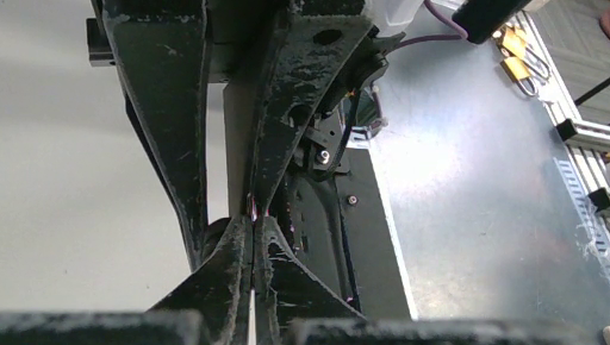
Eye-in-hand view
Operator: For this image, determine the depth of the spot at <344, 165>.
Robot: 56.9 centimetres
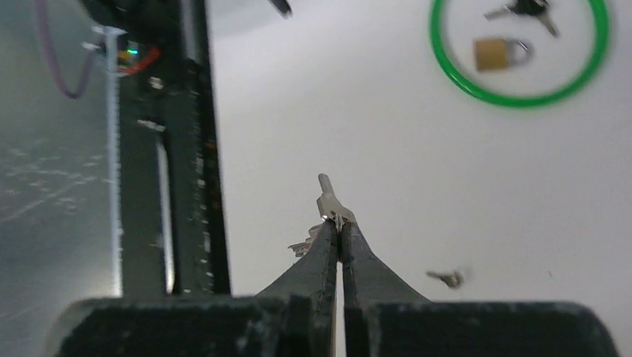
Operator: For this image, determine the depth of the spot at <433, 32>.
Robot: 44.3 centimetres
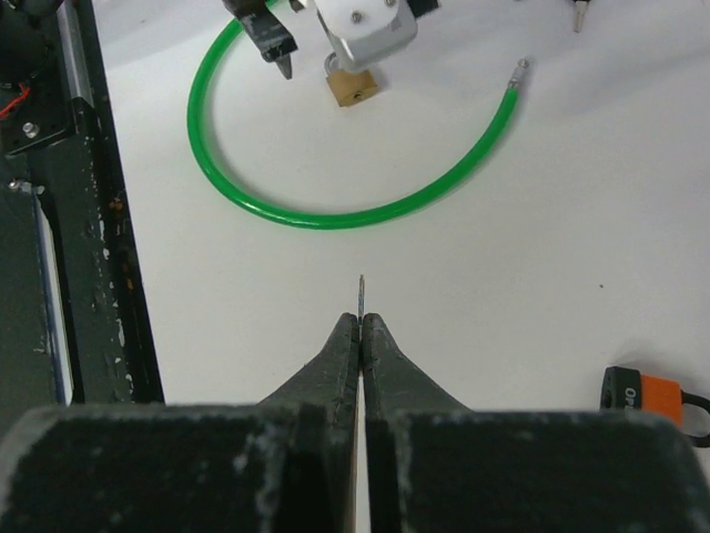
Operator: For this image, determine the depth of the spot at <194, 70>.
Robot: 45.9 centimetres
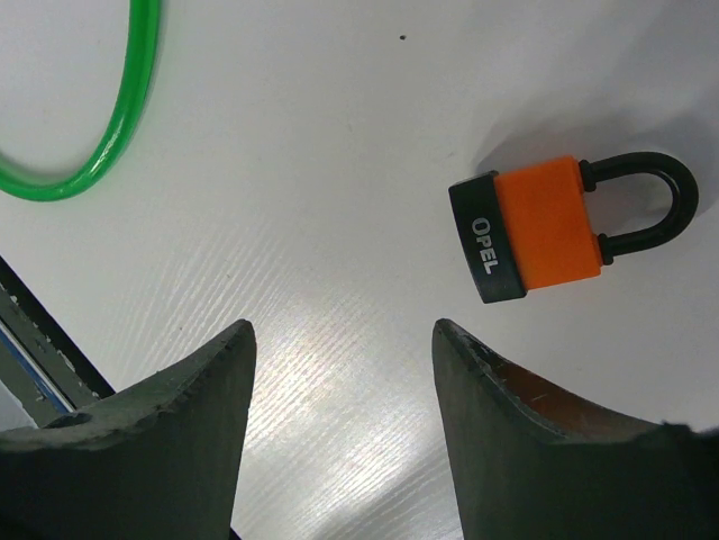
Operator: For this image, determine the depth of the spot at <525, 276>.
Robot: 17.1 centimetres
